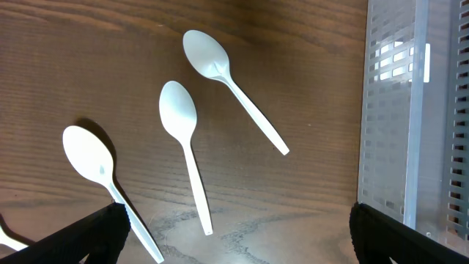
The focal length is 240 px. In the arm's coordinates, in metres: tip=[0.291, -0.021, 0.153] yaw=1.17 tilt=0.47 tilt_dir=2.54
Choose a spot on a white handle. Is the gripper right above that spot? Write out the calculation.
White handle: at (194, 177)
Spot straight below the gripper: (220, 164)
Gap right in the picture: about -0.027 m
Gap up in the picture: about -0.013 m
Picture right, in the arm's axes = (cos(yaw), sin(yaw)) = (cos(1.17), sin(1.17)) = (0.390, 0.921)
Picture up, in the arm's axes = (-sin(yaw), cos(yaw)) = (-0.921, 0.390)
Move = gap right * picture right + gap up * picture up = -0.027 * (0.390, 0.921) + (-0.013) * (-0.921, 0.390) = (0.001, -0.030) m
Target = tip + move = (0.291, -0.021) + (0.001, -0.030) = (0.292, -0.051) m
Length of the move = sqrt(0.001^2 + (-0.030)^2) = 0.030 m
Lined up (within 0.02 m)? 0.030 >= 0.02, so no
